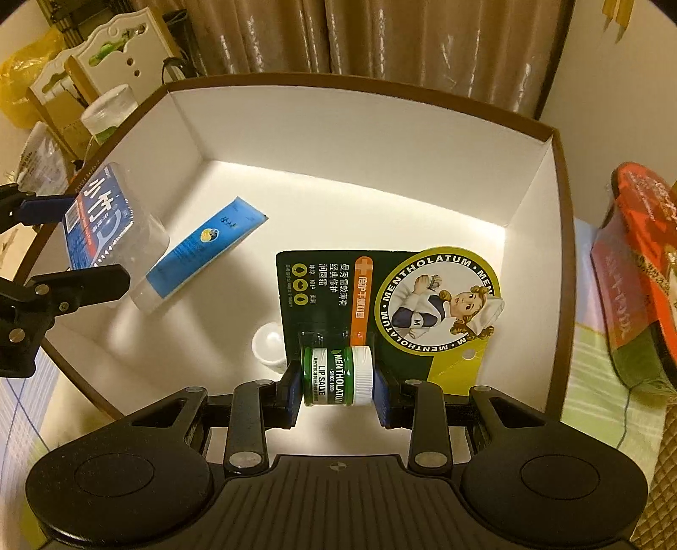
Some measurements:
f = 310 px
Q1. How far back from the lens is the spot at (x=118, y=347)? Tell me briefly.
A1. I'd say 236 mm.

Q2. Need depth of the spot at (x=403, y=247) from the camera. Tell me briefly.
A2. I'd say 252 mm.

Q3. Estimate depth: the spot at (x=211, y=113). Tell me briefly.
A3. Close to 247 mm.

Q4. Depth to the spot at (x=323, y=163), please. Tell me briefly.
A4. 269 mm from the camera.

